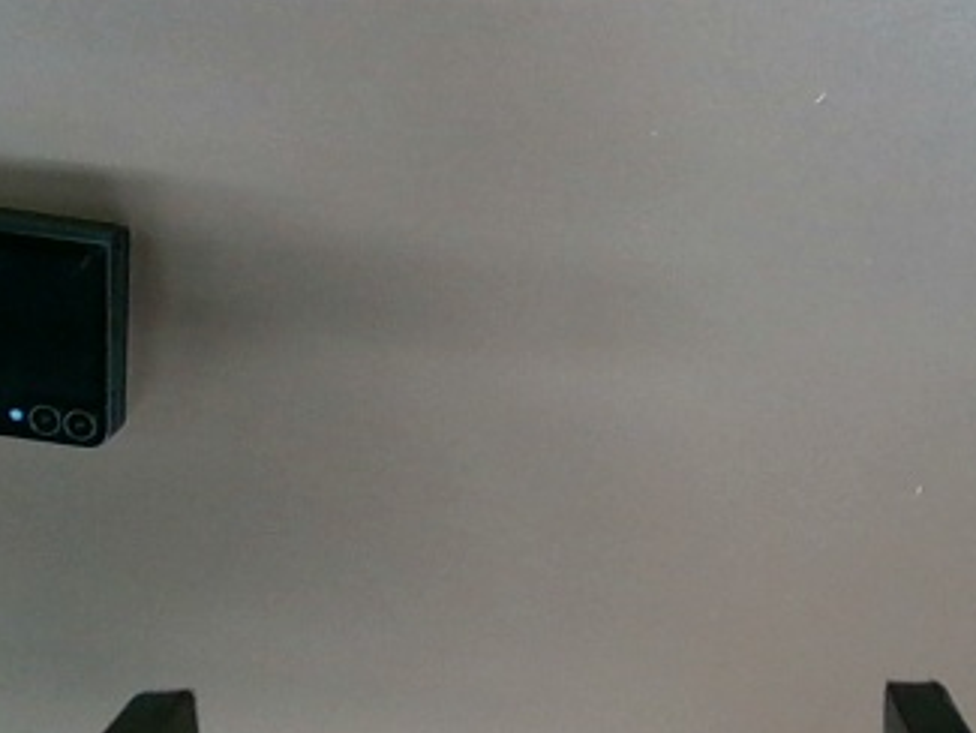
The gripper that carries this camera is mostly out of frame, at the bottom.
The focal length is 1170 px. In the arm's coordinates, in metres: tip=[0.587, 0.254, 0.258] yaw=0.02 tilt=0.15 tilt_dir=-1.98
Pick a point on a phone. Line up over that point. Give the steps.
Phone: at (22, 319)
Where the gripper would land: (628, 266)
Error right in the image ≈ -0.216 m
Error up in the image ≈ -0.015 m
Image right, in the arm's axes = (cos(yaw), sin(yaw)) = (cos(0.02), sin(0.02)) = (1.000, 0.020)
Image up, in the arm's axes = (-sin(yaw), cos(yaw)) = (-0.020, 1.000)
Move = error right * image right + error up * image up = -0.216 * (1.000, 0.020) + (-0.015) * (-0.020, 1.000) = (-0.216, -0.019) m
Goal = tip + move = (0.587, 0.254) + (-0.216, -0.019) = (0.371, 0.235) m
Length of the move = sqrt((-0.216)^2 + (-0.019)^2) = 0.217 m
Already lined up (within 0.02 m)? 0.217 >= 0.02, so no
